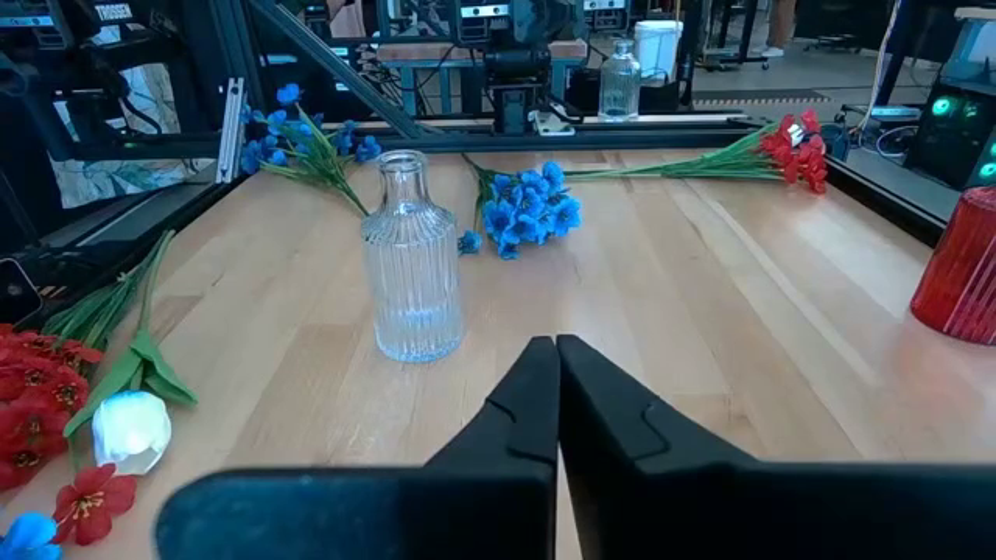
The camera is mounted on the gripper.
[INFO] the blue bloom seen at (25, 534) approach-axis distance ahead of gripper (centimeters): 6
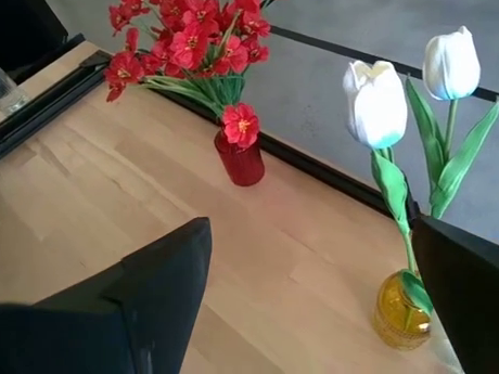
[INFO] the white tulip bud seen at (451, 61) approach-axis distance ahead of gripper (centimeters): 15
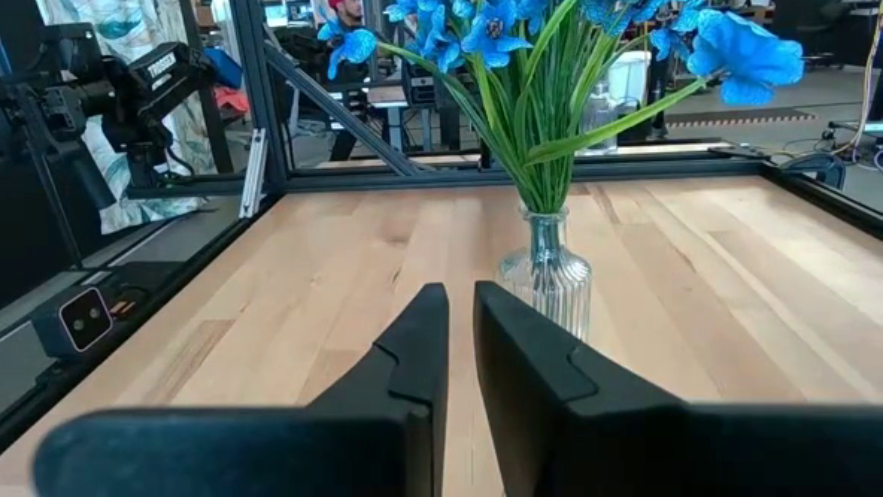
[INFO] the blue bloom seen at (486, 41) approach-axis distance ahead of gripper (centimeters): 16
